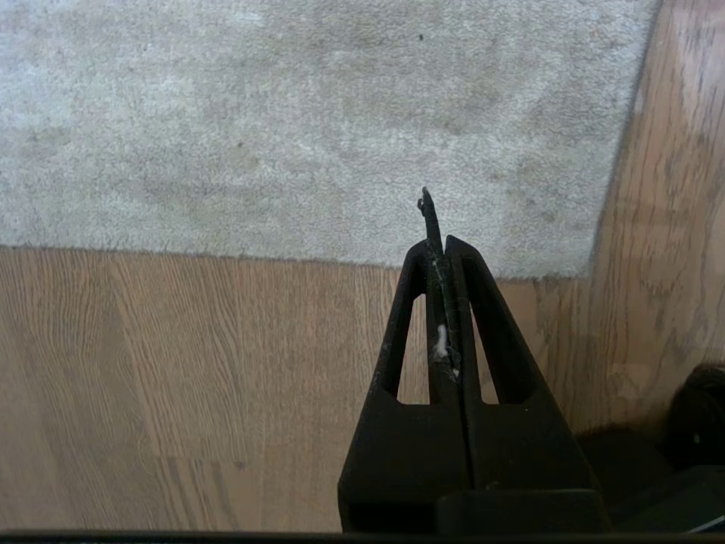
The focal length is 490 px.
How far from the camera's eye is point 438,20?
0.390m

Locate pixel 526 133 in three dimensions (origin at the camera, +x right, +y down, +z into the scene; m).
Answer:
(0.141, -0.119, 0.413)

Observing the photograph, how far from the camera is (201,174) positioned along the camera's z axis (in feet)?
1.517

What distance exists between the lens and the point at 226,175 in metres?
0.460

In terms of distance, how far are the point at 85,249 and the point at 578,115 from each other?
1.616ft

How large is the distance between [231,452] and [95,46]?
0.461 meters

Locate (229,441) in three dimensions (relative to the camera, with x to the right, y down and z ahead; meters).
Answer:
(-0.163, 0.210, 0.610)

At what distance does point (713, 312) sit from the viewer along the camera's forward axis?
1.561 ft

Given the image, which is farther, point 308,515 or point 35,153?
point 308,515

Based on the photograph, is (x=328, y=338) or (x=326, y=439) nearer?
(x=328, y=338)

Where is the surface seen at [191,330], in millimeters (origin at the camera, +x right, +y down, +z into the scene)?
(-185, 65, 546)

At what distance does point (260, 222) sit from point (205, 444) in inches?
12.35

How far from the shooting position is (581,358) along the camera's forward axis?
51.3 centimetres

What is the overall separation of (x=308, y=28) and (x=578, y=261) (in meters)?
0.317

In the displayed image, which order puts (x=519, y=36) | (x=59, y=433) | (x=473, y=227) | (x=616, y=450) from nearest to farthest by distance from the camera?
(x=519, y=36), (x=473, y=227), (x=616, y=450), (x=59, y=433)

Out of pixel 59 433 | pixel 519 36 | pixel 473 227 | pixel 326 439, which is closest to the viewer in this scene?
pixel 519 36

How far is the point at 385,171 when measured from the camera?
443 mm

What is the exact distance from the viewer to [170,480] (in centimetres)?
65.2

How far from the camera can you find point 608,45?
0.380 m

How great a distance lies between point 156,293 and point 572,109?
44.6 cm

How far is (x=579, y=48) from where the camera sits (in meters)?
0.383

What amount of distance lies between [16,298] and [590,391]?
0.646 m

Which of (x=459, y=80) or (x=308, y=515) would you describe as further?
(x=308, y=515)
